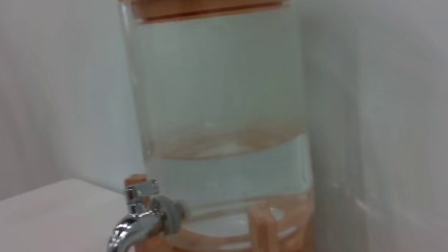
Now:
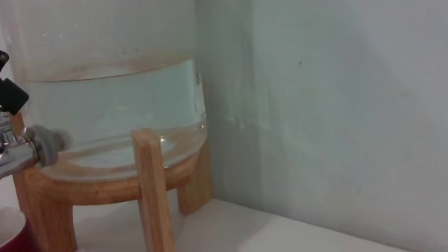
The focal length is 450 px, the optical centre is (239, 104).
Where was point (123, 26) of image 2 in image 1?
[239, 105]
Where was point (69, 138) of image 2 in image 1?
[188, 208]
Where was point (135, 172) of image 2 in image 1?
[248, 244]
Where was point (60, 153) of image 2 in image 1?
[181, 223]
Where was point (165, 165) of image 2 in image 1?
[278, 241]
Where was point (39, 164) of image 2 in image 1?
[162, 233]
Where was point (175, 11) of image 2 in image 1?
[286, 88]
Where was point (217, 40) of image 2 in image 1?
[321, 106]
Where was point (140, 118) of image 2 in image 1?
[253, 191]
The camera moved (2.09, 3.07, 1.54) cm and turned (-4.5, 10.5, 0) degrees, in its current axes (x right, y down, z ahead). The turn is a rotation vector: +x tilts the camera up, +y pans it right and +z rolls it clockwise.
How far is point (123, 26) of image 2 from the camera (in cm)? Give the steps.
Same point in image 1: (239, 105)
Lens distortion: small
Without the rotation = (239, 105) rotated by (4.5, -10.5, 0) degrees = (155, 69)
Parallax in y = 69 - 26 = 43 px
Pixels from centre = 69 - 104 = -35 px
Depth = (focal length * move down - pixels from centre * move ahead) / parallax = (450 * 3.07 - (-35) * 1.54) / 43 = (1381.5 - (-53.9)) / 43 = 1435.4 / 43 = 33.4 cm
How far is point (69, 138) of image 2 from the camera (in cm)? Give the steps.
Same point in image 1: (188, 208)
Lens distortion: small
Without the rotation = (188, 208) rotated by (4.5, -10.5, 0) degrees = (103, 175)
Parallax in y = 175 - 138 = 37 px
Pixels from centre = 175 - 104 = 71 px
Depth = (focal length * move down - pixels from centre * move ahead) / parallax = (450 * 3.07 - 71 * 1.54) / 37 = (1381.5 - 109.34) / 37 = 1272.16 / 37 = 34.4 cm
